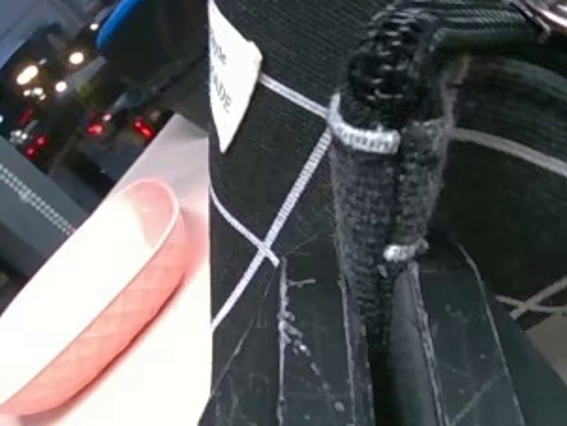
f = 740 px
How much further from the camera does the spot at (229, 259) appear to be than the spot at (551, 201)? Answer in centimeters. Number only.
4.6
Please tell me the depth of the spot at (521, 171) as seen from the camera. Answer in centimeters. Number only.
9.6
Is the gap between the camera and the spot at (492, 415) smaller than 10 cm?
Yes
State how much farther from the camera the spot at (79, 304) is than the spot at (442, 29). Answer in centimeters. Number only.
35.3
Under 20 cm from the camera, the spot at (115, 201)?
No
